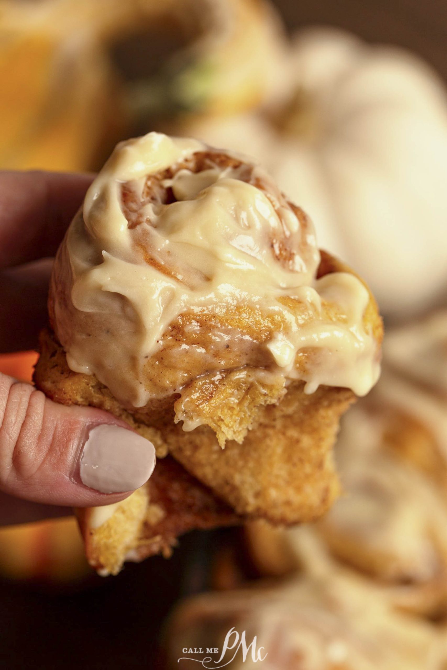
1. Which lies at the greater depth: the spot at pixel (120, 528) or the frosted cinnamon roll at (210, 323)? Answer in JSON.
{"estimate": "spot at pixel (120, 528)"}
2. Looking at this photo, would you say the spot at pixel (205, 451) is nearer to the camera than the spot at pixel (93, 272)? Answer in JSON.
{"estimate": false}
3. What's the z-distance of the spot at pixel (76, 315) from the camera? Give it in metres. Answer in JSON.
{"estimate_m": 0.157}
